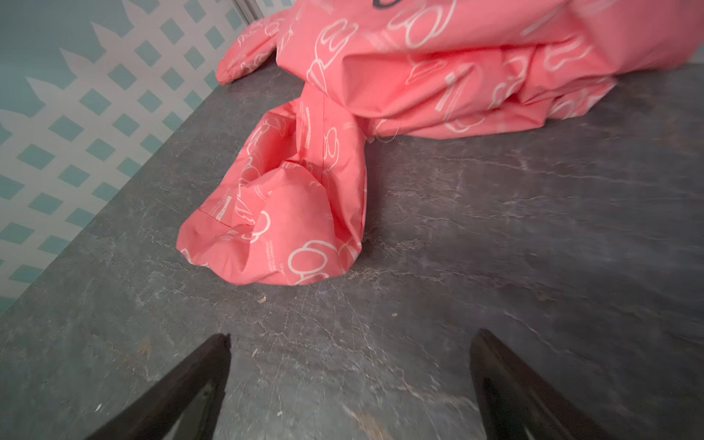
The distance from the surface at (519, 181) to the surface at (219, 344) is 22.0 cm.
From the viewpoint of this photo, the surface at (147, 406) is 6.3 cm away.
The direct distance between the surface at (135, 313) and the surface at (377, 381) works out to 28.0 cm.
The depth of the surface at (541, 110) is 19.9 cm.
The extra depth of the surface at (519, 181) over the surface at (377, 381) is 2.9 cm.
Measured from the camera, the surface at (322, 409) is 16.8 cm away.
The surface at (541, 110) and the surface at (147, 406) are 27.8 cm apart.
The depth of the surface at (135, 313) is 27.6 cm.
